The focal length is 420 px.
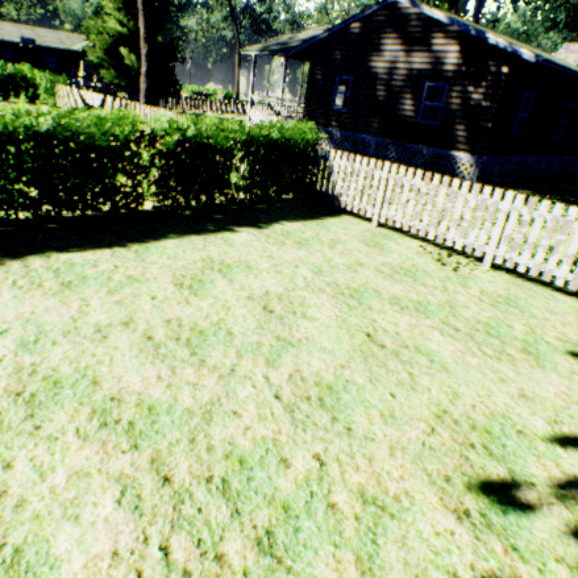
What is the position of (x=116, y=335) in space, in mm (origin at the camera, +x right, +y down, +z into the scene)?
(-1802, 470, 4332)

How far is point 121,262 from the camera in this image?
5.94 meters

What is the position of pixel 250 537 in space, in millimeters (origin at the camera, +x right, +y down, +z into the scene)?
(-240, 1507, 2638)

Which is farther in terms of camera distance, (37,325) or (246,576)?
(37,325)

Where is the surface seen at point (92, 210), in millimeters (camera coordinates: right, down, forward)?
(-3441, -1394, 7151)

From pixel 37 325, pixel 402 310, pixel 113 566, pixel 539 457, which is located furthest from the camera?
pixel 402 310

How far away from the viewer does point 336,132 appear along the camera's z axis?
21.4m

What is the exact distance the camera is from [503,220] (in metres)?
7.37

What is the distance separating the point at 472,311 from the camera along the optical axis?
6041mm

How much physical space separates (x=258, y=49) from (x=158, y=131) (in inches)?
775

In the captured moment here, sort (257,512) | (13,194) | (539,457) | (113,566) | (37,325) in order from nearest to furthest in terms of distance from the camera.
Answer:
(113,566) → (257,512) → (539,457) → (37,325) → (13,194)

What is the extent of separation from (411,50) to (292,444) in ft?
61.8

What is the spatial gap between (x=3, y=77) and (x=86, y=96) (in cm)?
888

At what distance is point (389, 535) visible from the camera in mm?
2802

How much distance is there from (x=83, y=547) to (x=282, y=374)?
6.99 ft

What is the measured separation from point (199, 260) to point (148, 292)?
1.33m

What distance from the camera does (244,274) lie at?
20.1 ft

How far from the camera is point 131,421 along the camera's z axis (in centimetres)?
331

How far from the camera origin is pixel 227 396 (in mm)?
3734

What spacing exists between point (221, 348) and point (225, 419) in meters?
1.02

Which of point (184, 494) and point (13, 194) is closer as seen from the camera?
point (184, 494)

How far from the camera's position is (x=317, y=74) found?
21396 millimetres
